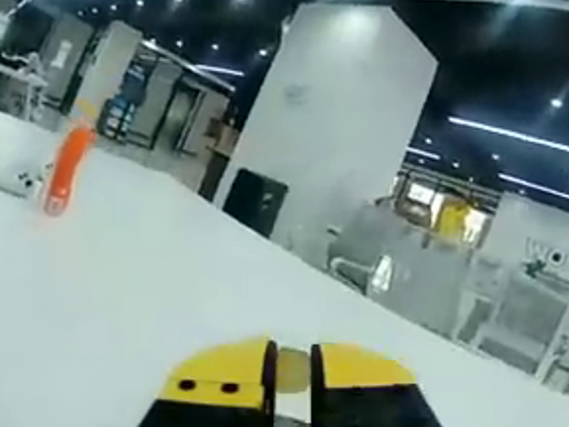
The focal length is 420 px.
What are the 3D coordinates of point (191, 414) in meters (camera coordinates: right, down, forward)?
(-0.018, 0.040, 0.074)

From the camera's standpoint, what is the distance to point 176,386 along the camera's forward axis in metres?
0.08

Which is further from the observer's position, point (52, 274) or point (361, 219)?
point (361, 219)

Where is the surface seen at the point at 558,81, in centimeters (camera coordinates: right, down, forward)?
(264.7, -116.0, 323.0)

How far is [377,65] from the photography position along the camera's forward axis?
316.0 cm

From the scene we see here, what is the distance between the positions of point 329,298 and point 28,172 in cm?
78.3

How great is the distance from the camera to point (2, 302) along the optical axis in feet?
1.32

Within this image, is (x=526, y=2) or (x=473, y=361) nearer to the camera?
(x=473, y=361)

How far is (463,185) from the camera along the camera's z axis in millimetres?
6569

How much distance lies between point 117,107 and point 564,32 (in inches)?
225.46

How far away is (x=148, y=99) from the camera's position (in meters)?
5.72

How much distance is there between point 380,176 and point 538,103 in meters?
2.06

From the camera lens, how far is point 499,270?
2.12m

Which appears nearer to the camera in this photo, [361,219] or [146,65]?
[361,219]

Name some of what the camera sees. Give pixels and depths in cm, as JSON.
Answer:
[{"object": "orange bottle", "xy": [65, 166], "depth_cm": 72.8}]

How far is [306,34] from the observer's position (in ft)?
11.44

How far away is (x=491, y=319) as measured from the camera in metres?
2.09

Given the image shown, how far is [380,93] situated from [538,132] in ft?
8.60
